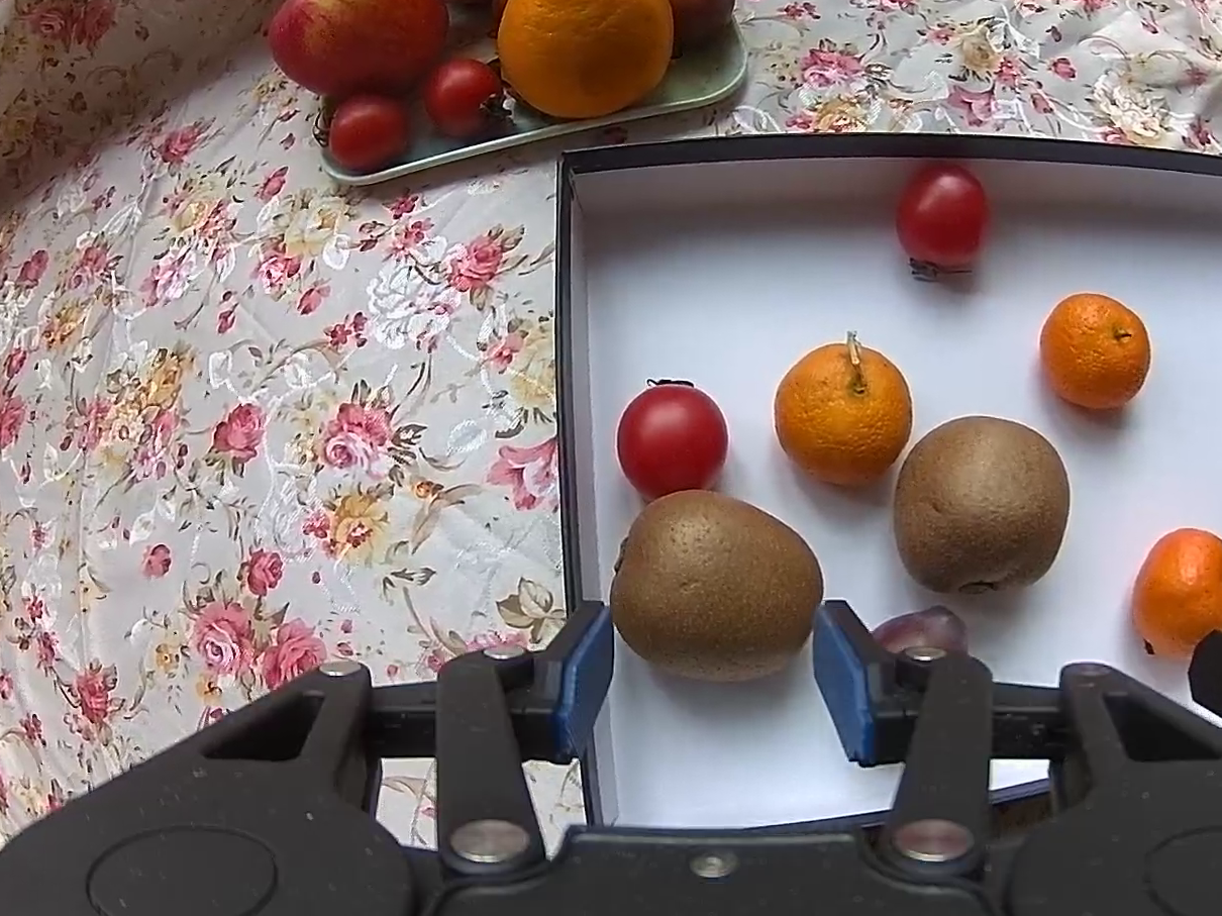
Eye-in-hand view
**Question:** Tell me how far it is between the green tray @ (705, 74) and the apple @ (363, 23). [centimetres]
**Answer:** 14.2

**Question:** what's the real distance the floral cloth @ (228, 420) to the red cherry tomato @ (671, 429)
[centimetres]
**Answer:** 17.4

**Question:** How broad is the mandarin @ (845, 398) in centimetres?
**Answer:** 4.1

